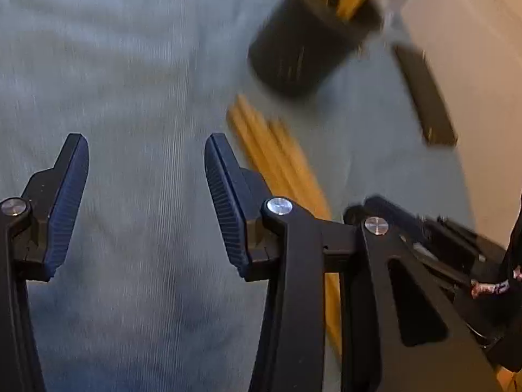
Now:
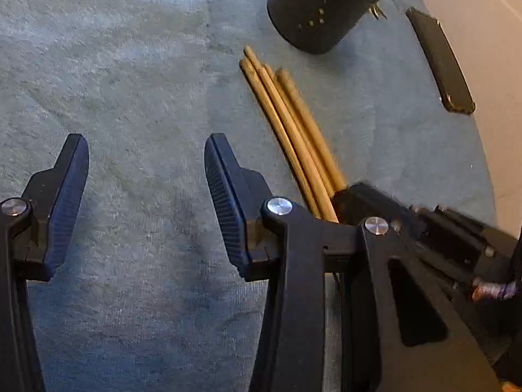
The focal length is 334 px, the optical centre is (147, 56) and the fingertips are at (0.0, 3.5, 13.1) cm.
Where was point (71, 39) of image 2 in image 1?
[59, 91]
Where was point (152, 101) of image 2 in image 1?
[135, 152]
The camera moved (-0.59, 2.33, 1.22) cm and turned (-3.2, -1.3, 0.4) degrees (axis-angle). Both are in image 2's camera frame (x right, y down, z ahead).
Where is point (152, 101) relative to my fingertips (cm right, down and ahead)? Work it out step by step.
Match in image 1: (135, 152)
Lens distortion: too large to triangulate
Depth ~ 19.6 cm
Right of the camera = (x - centre x) * depth / focal length = (152 - 147) * 19.6 / 334 = 0.3 cm
Down from the camera = (y - centre y) * depth / focal length = (101 - 56) * 19.6 / 334 = 2.6 cm
Offset = (right, down, depth) - fingertips = (0.3, 2.6, 19.6) - (0.0, 3.5, 13.1) = (0.3, -0.9, 6.5) cm
Would closing now pinch that exact spot? no
